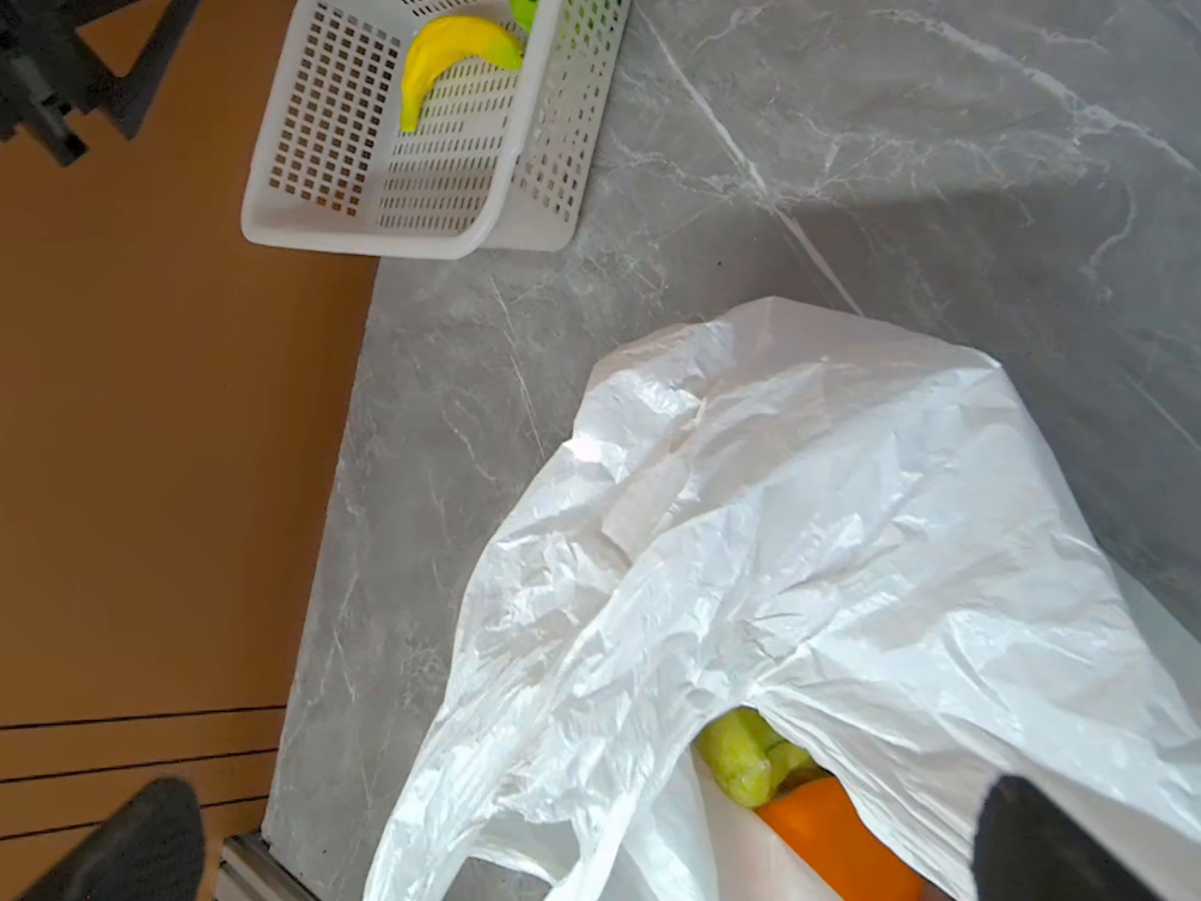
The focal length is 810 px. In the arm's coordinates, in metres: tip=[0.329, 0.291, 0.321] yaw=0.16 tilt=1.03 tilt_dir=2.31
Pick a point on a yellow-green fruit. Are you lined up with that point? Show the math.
Yellow-green fruit: pixel (745, 756)
Going straight down, the gripper lands at: (1001, 727)
Error right in the image ≈ -0.112 m
Error up in the image ≈ -0.018 m
Image right, in the arm's axes = (cos(yaw), sin(yaw)) = (cos(0.16), sin(0.16)) = (0.987, 0.159)
Image up, in the arm's axes = (-sin(yaw), cos(yaw)) = (-0.159, 0.987)
Move = error right × image right + error up × image up = -0.112 × (0.987, 0.159) + (-0.018) × (-0.159, 0.987) = (-0.108, -0.036) m
Goal = tip + move = (0.329, 0.291) + (-0.108, -0.036) = (0.221, 0.255) m
Distance to move = √((-0.108)² + (-0.036)²) = 0.114 m
Lined up (within 0.02 m)? 0.114 ≥ 0.02, so no
